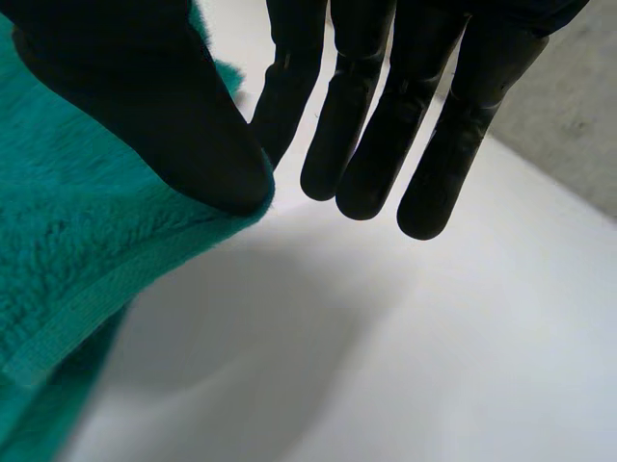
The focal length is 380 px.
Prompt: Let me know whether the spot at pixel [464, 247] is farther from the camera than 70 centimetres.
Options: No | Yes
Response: No

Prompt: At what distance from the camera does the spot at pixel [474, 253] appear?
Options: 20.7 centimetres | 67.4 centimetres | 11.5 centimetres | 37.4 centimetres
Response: 37.4 centimetres

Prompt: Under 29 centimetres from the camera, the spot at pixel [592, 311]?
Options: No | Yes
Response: No

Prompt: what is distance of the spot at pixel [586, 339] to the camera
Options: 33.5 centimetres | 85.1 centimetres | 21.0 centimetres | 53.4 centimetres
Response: 33.5 centimetres

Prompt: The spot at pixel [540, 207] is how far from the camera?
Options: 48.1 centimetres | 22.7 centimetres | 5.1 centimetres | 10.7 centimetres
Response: 48.1 centimetres

